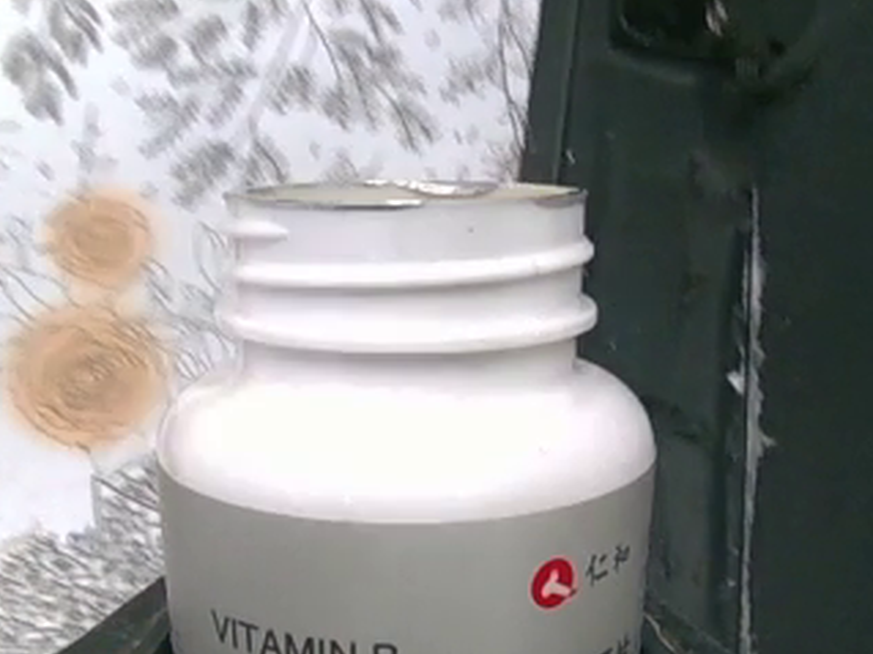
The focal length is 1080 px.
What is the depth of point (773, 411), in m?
0.313
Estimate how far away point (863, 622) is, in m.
0.294
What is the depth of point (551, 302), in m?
0.093
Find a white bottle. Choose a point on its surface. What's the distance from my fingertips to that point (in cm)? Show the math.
Where the fingertips would meet: pixel (409, 591), depth: about 14.9 cm
White bottle: pixel (406, 493), depth: about 8.7 cm
Forward = object depth - fingertip depth = 8.7 - 14.9 = -6.2 cm
Right of the fingertips: about 0.0 cm
Down from the fingertips: about -1.5 cm
Straight-line distance = sqrt(forward^2 + right^2 + down^2) = sqrt((-6.2)^2 + 0.0^2 + (-1.5)^2) = 6.4 cm
